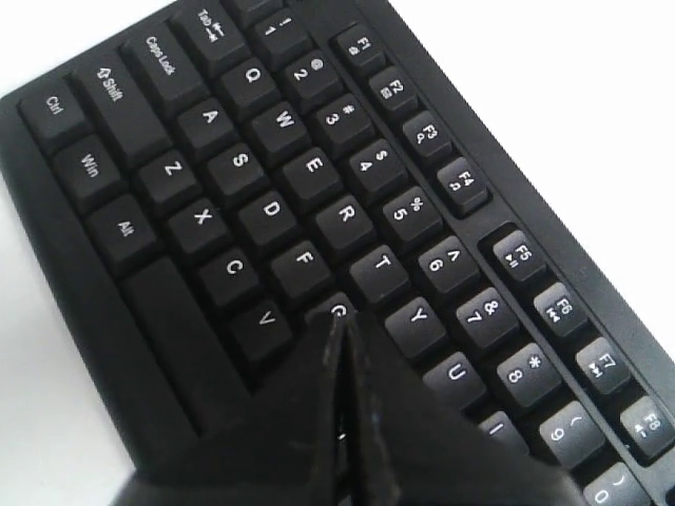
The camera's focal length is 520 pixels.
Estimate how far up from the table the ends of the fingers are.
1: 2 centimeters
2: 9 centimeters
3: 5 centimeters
3
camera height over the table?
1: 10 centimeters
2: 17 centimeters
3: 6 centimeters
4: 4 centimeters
2
